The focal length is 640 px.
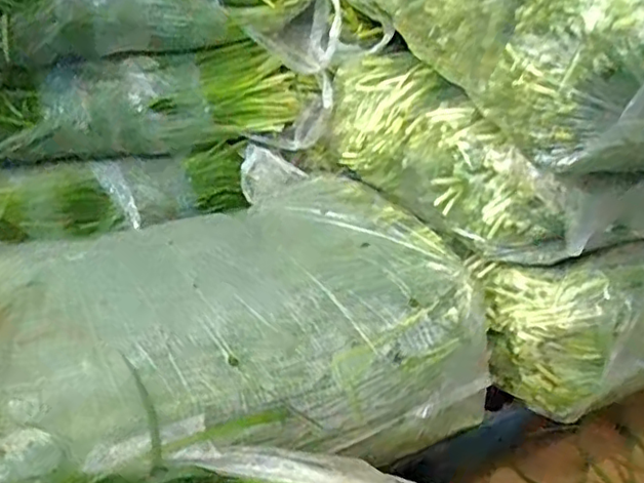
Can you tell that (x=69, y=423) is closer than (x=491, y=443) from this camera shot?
Yes

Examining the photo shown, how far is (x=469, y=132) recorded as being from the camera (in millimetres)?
780

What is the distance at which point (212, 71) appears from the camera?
3.327ft

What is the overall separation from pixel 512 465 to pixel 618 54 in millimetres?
560

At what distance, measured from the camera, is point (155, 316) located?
652 millimetres

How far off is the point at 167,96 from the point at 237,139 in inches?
4.93

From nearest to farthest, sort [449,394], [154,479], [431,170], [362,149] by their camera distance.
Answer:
1. [154,479]
2. [449,394]
3. [431,170]
4. [362,149]

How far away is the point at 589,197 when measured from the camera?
0.710 metres

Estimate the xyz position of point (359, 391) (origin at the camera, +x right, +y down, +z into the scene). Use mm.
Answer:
(38, 149, 626)

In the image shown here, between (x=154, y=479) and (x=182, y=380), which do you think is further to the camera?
(x=182, y=380)

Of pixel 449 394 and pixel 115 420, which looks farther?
pixel 449 394

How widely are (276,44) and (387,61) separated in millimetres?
173

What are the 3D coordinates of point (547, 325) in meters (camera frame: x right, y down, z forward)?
(0.254, 0.095, 0.703)

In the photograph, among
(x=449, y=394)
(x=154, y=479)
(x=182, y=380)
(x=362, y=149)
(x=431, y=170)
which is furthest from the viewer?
(x=362, y=149)

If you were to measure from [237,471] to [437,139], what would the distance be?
491mm

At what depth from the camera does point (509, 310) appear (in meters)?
0.742

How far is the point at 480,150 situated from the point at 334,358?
12.87 inches

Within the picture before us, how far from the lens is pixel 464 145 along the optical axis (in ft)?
2.605

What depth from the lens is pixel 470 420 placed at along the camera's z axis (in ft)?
2.353

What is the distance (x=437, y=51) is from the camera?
0.808 m

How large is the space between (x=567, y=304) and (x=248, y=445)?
1.273 feet

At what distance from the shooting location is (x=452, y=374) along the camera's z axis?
660 millimetres

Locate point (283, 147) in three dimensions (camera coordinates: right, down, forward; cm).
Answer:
(-6.3, -15.5, 108.1)
